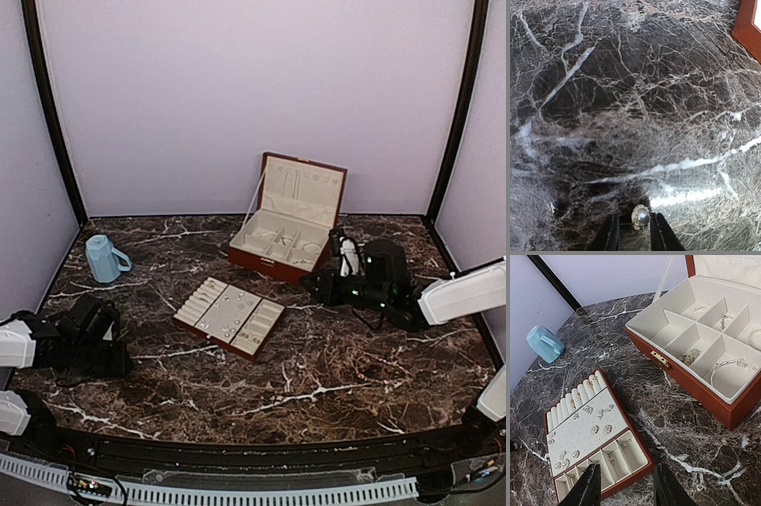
Question: In this image, how far are the gripper's fingertips from the cream-lined tray at (621, 415) (centimeters)?
Answer: 15.2

